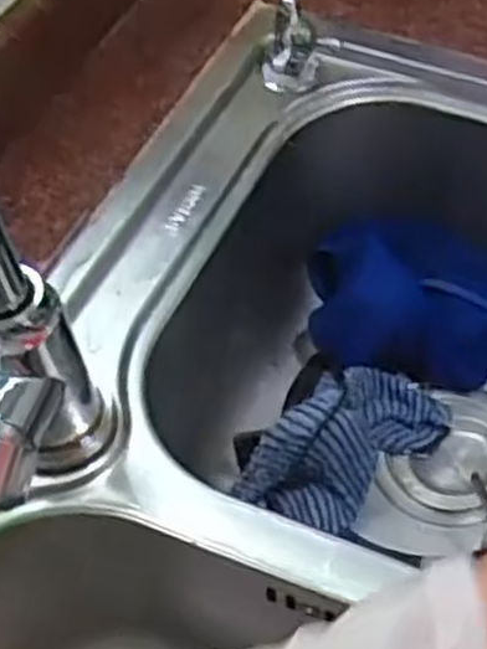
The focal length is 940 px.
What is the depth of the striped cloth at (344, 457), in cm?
60.6
